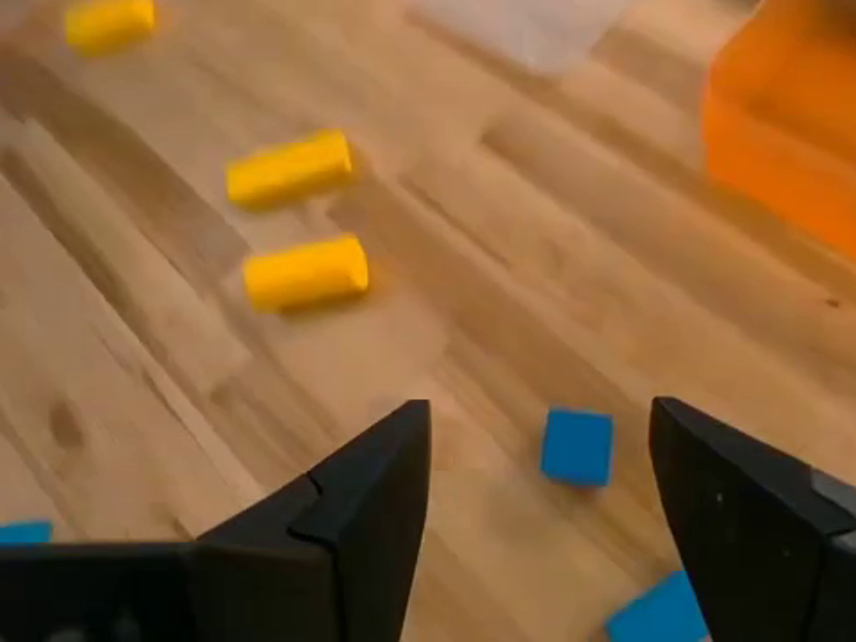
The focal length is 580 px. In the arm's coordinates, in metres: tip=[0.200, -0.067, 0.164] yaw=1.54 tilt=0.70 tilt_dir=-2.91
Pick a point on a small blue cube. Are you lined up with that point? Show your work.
Small blue cube: at (578, 430)
Going straight down, the gripper lands at: (591, 470)
Gap right in the picture ≈ -0.005 m
Gap up in the picture ≈ 0.017 m
Picture right, in the arm's axes = (cos(yaw), sin(yaw)) = (cos(1.54), sin(1.54)) = (0.031, 1.000)
Picture up, in the arm's axes = (-sin(yaw), cos(yaw)) = (-1.000, 0.031)
Move = gap right * picture right + gap up * picture up = -0.005 * (0.031, 1.000) + 0.017 * (-1.000, 0.031) = (-0.017, -0.004) m
New position = tip + move = (0.200, -0.067) + (-0.017, -0.004) = (0.183, -0.071) m
Length of the move = sqrt((-0.017)^2 + (-0.004)^2) = 0.017 m
Lined up (within 0.02 m)? 0.017 < 0.02, so yes
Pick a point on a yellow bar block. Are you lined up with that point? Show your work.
Yellow bar block: at (316, 273)
Going straight down, the gripper lands at: (591, 470)
Gap right in the picture ≈ -0.141 m
Gap up in the picture ≈ 0.105 m
Picture right, in the arm's axes = (cos(yaw), sin(yaw)) = (cos(1.54), sin(1.54)) = (0.031, 1.000)
Picture up, in the arm's axes = (-sin(yaw), cos(yaw)) = (-1.000, 0.031)
Move = gap right * picture right + gap up * picture up = -0.141 * (0.031, 1.000) + 0.105 * (-1.000, 0.031) = (-0.109, -0.138) m
New position = tip + move = (0.200, -0.067) + (-0.109, -0.138) = (0.091, -0.205) m
Length of the move = sqrt((-0.109)^2 + (-0.138)^2) = 0.176 m
Lined up (within 0.02 m)? 0.176 >= 0.02, so no
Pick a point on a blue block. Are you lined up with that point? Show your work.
Blue block: at (657, 614)
Going straight down, the gripper lands at: (591, 470)
Gap right in the picture ≈ 0.025 m
Gap up in the picture ≈ -0.059 m
Picture right, in the arm's axes = (cos(yaw), sin(yaw)) = (cos(1.54), sin(1.54)) = (0.031, 1.000)
Picture up, in the arm's axes = (-sin(yaw), cos(yaw)) = (-1.000, 0.031)
Move = gap right * picture right + gap up * picture up = 0.025 * (0.031, 1.000) + (-0.059) * (-1.000, 0.031) = (0.060, 0.023) m
New position = tip + move = (0.200, -0.067) + (0.060, 0.023) = (0.260, -0.044) m
Length of the move = sqrt(0.060^2 + 0.023^2) = 0.064 m
Lined up (within 0.02 m)? 0.064 >= 0.02, so no
